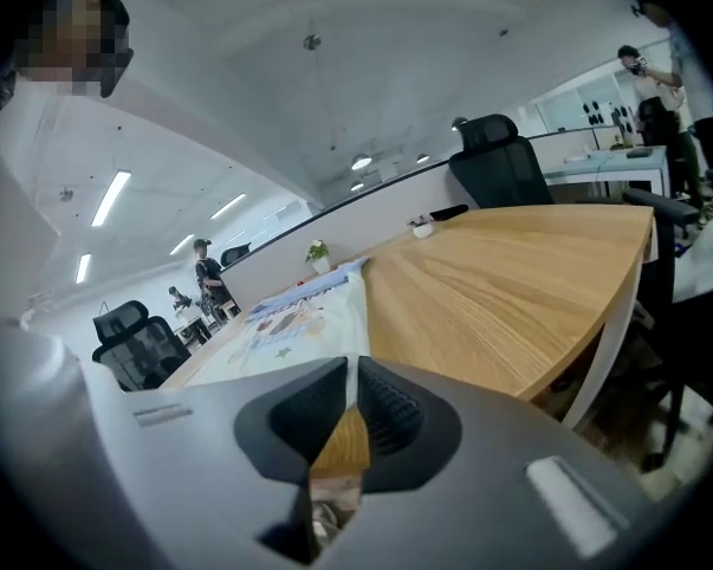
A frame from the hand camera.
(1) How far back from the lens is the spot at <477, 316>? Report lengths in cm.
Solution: 16.6
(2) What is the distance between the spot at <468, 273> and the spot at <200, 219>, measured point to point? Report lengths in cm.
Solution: 706.4
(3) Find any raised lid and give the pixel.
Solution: Not in frame.
